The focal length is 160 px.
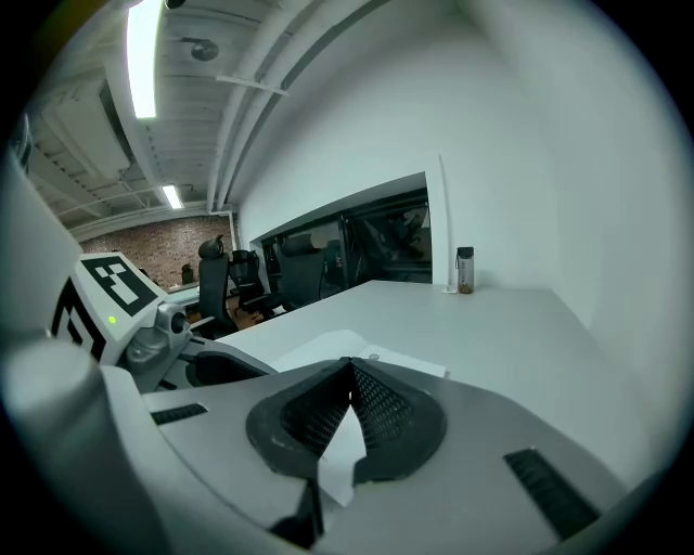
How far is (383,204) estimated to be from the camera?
1223 mm

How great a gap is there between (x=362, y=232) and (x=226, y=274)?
1.174 meters

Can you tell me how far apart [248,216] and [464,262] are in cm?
349.2

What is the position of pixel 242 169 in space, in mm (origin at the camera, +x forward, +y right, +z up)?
(2225, -1856, 1894)

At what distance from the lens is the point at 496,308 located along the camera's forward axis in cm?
42.4

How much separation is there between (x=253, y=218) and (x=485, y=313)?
130.63 inches

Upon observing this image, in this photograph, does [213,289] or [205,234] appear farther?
[205,234]

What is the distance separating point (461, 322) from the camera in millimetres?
400

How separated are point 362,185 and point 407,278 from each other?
0.787 m

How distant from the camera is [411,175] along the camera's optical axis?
2.570ft

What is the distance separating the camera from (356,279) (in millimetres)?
1705

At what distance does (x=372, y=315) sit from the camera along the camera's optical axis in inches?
21.46

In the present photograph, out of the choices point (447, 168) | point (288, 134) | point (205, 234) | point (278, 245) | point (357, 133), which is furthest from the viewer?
point (205, 234)

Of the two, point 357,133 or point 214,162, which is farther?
point 214,162

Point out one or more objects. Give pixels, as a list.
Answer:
- pages (338,450)

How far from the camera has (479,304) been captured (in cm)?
48.7

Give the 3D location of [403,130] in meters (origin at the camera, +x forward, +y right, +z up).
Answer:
(0.731, 0.310, 0.859)

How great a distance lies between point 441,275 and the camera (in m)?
0.789
